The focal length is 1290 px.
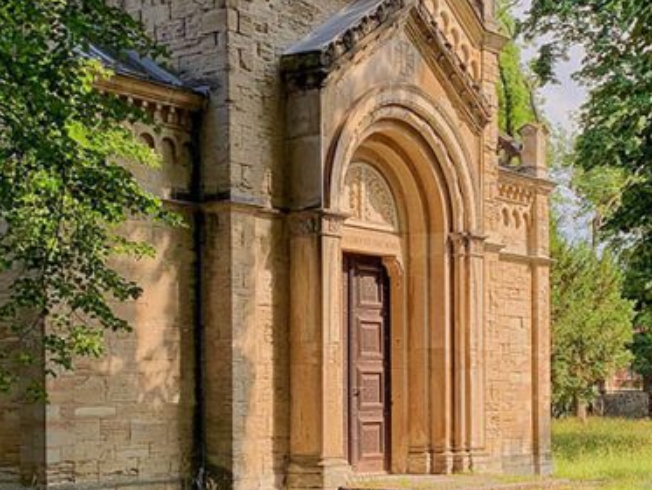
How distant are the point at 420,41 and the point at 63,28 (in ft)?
31.7

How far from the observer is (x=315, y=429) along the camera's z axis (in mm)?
16258

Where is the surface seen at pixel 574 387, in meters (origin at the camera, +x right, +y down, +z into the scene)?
(5.81, 3.33, 29.88)

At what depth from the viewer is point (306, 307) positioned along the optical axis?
16357 mm

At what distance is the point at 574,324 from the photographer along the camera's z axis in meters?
28.9

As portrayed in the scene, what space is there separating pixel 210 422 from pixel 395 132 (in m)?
4.93

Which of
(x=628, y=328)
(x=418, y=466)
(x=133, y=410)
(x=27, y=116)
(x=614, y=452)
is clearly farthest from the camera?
(x=628, y=328)

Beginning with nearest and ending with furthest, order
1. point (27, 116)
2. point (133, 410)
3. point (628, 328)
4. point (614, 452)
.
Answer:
point (27, 116) < point (133, 410) < point (614, 452) < point (628, 328)

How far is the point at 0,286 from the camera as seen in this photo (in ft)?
48.9

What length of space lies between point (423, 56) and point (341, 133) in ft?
7.76

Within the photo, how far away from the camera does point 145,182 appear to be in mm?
15353

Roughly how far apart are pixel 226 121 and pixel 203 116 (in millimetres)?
353

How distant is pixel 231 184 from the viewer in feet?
51.5

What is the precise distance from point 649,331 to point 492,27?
38.6ft

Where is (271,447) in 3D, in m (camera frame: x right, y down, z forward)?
(-0.66, 2.51, 16.28)

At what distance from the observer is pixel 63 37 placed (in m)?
8.92

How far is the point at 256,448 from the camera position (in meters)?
16.0

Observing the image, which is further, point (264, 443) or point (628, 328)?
point (628, 328)

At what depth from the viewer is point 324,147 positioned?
53.5 ft

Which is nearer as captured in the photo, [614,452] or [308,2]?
[308,2]

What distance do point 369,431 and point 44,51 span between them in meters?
10.8

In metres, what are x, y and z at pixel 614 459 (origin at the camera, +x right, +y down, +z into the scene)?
(5.02, 3.72, 22.22)
